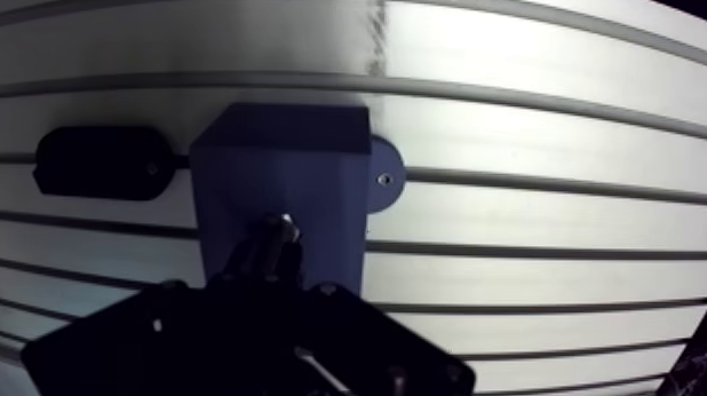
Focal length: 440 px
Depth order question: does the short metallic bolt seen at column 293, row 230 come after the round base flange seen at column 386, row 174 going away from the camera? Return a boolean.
false
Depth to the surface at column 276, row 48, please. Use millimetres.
216 millimetres
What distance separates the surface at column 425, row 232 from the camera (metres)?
0.265 metres
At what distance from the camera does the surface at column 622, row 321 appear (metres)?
0.302 metres
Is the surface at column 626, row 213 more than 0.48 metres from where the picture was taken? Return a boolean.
false
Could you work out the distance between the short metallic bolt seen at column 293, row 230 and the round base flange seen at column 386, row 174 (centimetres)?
7.6 centimetres
